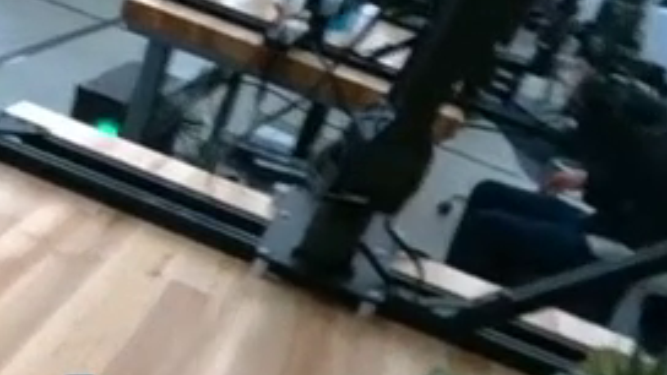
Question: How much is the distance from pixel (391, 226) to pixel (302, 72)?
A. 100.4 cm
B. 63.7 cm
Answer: A

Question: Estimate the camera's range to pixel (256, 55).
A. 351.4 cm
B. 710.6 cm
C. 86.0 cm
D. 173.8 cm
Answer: D

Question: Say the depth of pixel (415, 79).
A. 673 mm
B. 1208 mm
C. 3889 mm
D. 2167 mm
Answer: A

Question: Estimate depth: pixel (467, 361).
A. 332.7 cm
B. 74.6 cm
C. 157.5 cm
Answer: B

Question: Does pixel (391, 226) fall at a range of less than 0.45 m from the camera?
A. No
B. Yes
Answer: A

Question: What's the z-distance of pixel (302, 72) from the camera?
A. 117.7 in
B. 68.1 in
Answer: B

